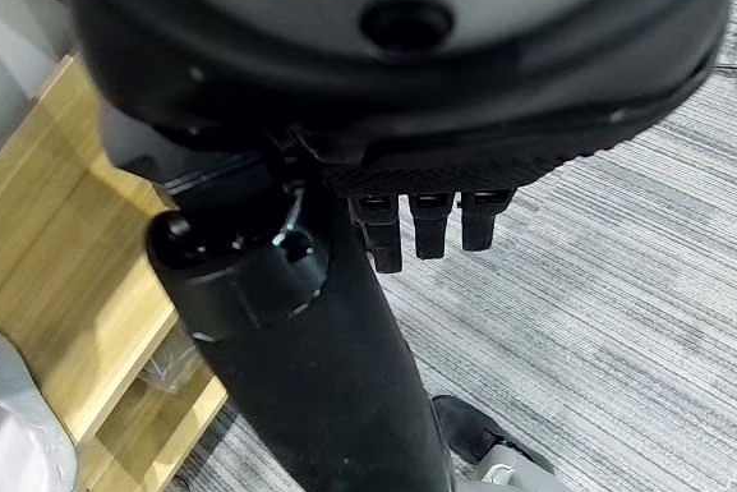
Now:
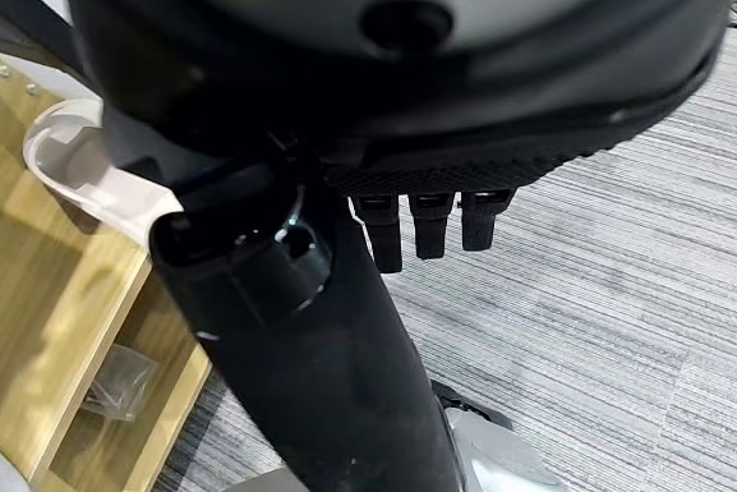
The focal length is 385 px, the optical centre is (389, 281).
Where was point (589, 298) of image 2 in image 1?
[661, 354]
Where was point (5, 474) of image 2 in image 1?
[54, 435]
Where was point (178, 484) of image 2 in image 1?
[204, 462]
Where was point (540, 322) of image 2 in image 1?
[602, 369]
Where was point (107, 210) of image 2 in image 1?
hidden
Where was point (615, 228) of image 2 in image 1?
[699, 282]
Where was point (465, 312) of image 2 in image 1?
[521, 343]
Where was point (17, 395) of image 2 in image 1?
[77, 355]
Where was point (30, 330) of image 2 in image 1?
[99, 292]
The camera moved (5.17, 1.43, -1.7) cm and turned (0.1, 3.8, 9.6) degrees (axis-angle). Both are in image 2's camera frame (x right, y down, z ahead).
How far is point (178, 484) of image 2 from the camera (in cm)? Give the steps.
Same point in image 1: (204, 462)
Lens distortion: small
Corrected for the turn = (204, 462) rotated by (-0.1, -3.8, -9.6) degrees = (206, 500)
Disparity in x = 206 − 178 = 28 px
Pixels from centre = 206 − 389 = -183 px
Depth = (focal length × move right − pixels from centre × move ahead) / disparity = (385 × 5.17 − (-183) × (-1.7)) / 28 = (1990.45 − 311.1) / 28 = 1679.35 / 28 = 60.0 cm
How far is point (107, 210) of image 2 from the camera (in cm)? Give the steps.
Same point in image 1: hidden, so can't triangulate
Depth ≈ 38.7 cm
